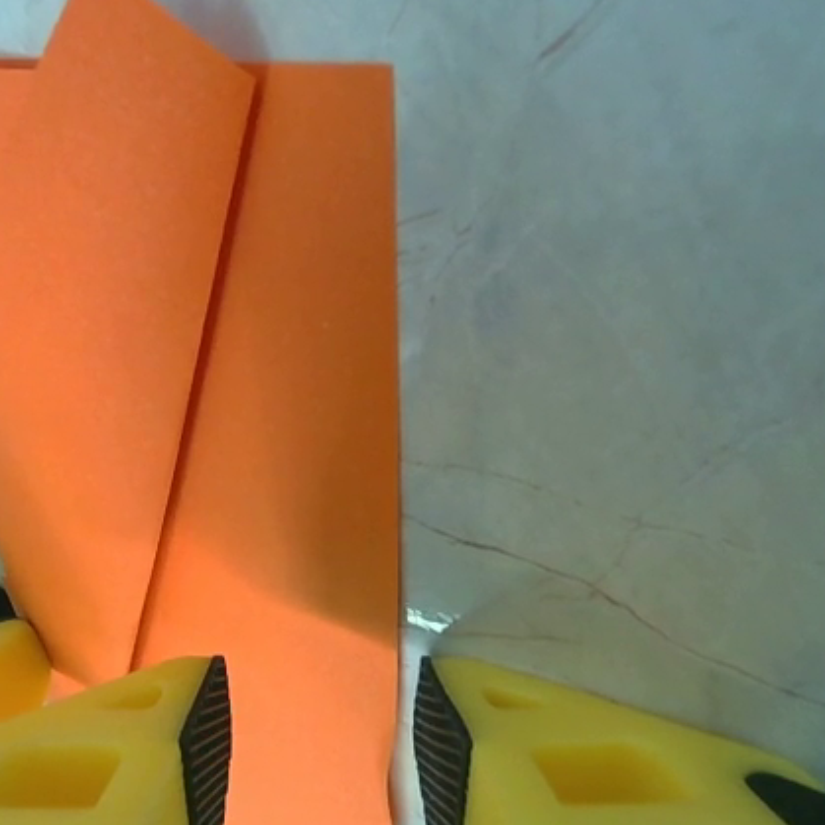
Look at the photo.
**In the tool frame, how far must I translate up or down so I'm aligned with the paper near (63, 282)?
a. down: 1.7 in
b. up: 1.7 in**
b. up: 1.7 in

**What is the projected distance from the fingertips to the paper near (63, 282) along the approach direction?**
0.9 in

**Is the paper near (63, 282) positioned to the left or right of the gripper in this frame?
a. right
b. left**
b. left

